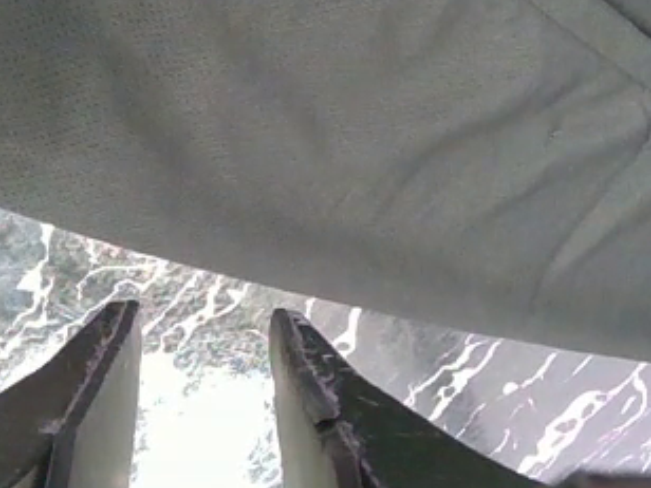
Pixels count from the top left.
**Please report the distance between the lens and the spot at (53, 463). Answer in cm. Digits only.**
7.5

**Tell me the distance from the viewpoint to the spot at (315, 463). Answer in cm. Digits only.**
8.4

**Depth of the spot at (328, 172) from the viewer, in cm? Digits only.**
21.6

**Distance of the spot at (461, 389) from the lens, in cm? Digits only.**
32.1

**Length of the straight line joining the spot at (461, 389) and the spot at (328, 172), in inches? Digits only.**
5.4

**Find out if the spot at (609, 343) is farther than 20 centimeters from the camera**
Yes.

